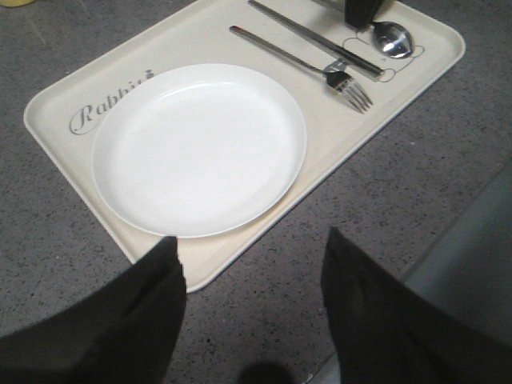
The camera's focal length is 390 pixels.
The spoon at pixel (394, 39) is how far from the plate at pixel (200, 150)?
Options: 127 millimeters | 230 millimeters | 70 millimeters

230 millimeters

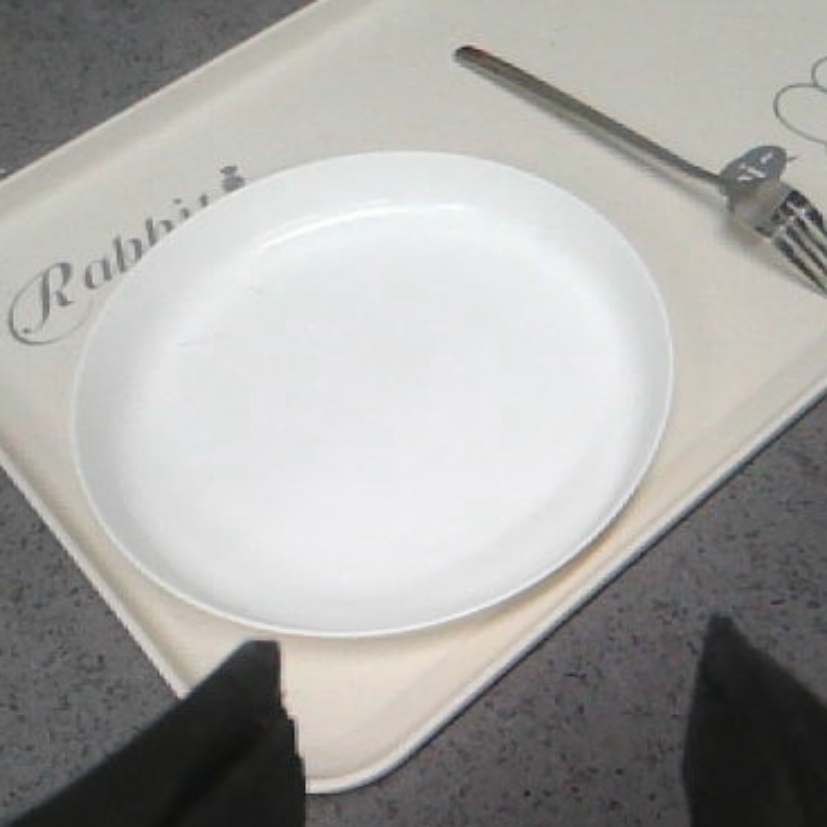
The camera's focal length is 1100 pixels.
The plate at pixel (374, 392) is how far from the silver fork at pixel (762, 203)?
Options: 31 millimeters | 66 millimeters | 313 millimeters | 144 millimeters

144 millimeters

